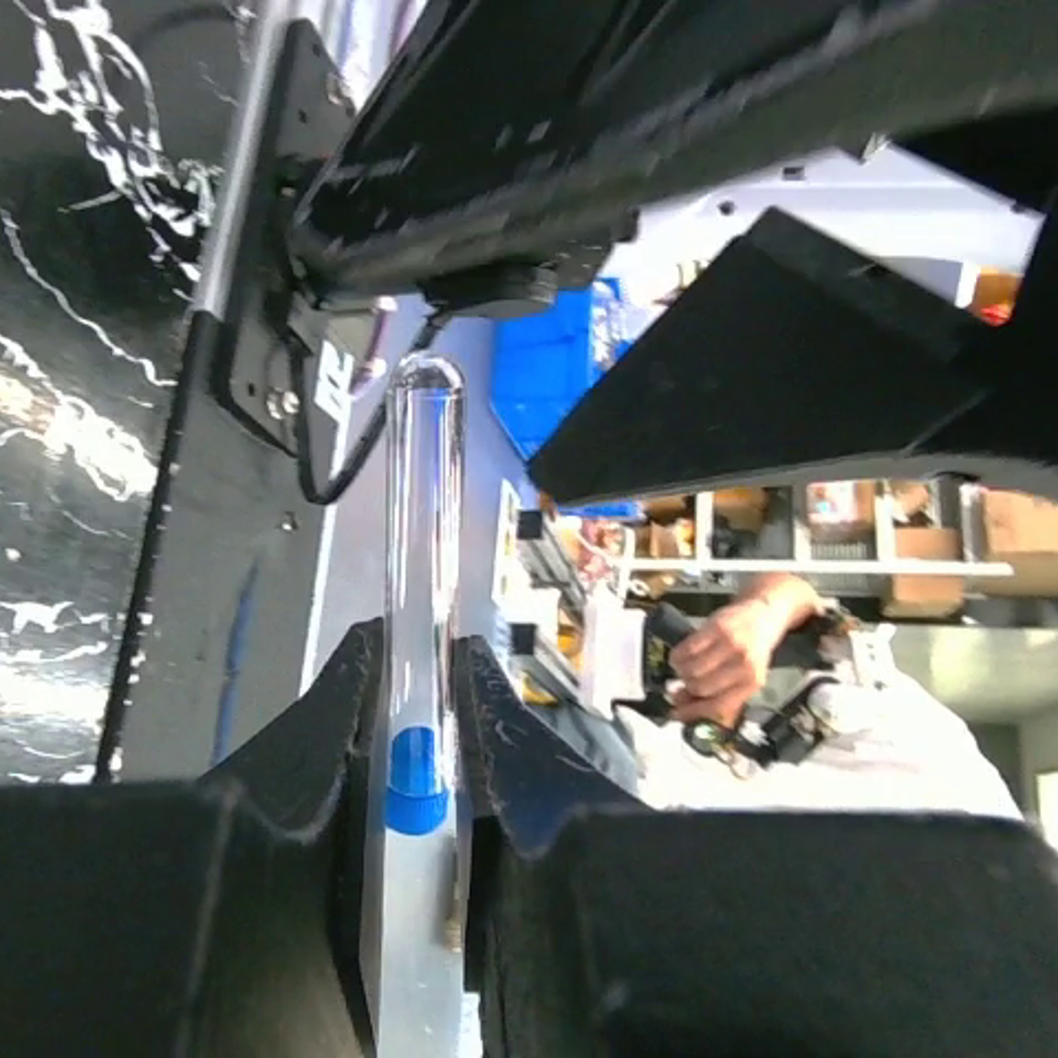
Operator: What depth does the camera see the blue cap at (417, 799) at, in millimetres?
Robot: 152 millimetres
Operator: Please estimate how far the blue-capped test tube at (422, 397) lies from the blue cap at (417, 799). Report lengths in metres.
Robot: 0.071 metres
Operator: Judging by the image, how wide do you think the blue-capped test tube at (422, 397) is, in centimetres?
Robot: 1.2 centimetres
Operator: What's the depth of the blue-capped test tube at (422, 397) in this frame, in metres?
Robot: 0.131 metres
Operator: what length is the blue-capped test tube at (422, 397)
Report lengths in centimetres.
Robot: 8.3 centimetres
